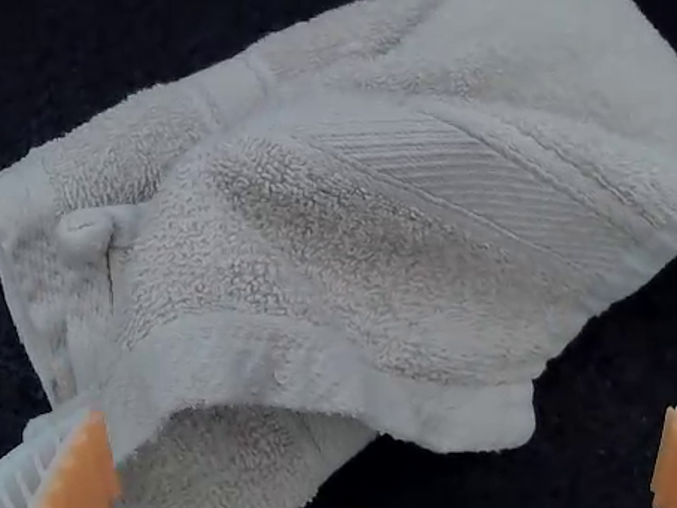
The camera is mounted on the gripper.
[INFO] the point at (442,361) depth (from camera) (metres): 0.198
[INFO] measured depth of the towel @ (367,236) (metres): 0.180
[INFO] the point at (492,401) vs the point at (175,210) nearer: point at (175,210)
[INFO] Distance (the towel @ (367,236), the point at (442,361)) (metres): 0.040
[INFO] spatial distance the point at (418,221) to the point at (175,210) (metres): 0.054
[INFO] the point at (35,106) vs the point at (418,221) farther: point at (35,106)
